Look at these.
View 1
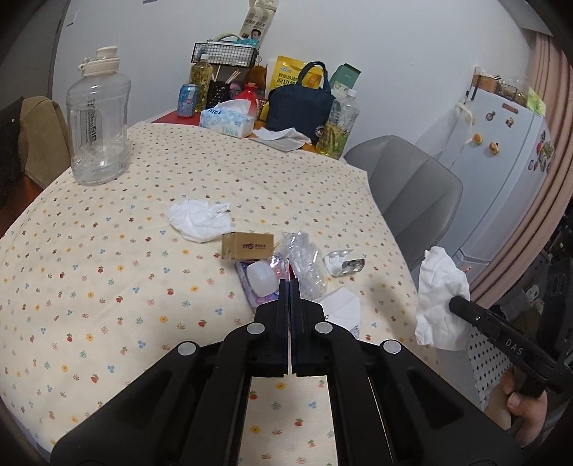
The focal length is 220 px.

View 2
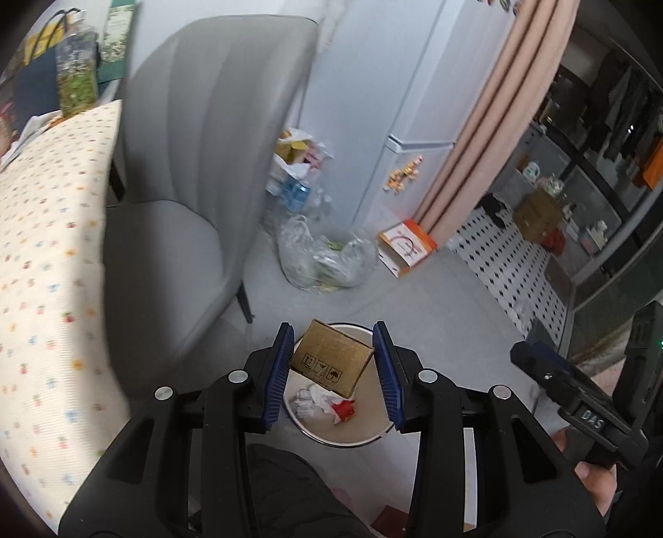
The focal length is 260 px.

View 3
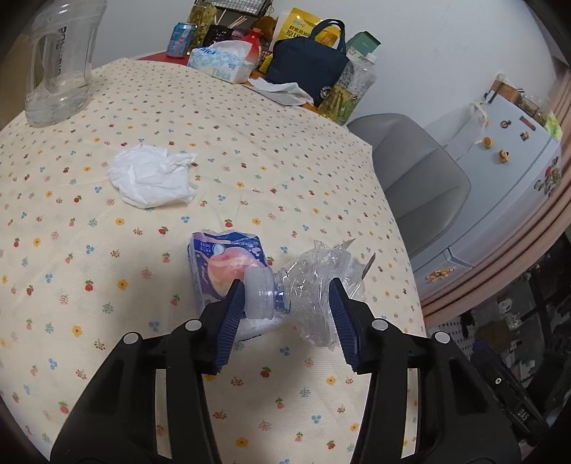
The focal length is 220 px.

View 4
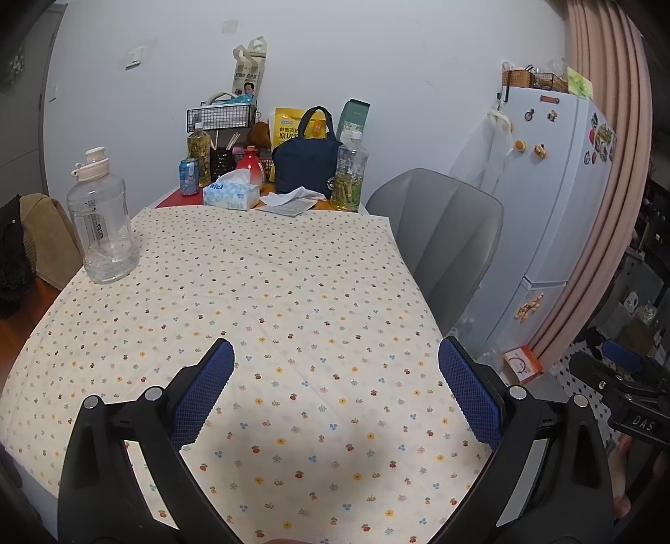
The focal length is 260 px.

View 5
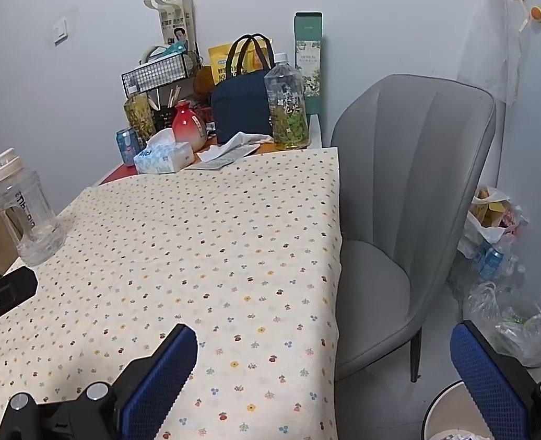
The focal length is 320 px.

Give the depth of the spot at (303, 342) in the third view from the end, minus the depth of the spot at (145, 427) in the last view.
81mm.
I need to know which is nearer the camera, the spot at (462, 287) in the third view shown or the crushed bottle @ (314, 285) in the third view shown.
The crushed bottle @ (314, 285) in the third view shown.
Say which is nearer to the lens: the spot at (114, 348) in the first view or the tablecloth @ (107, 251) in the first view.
The spot at (114, 348) in the first view.
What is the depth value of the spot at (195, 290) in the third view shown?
132mm.
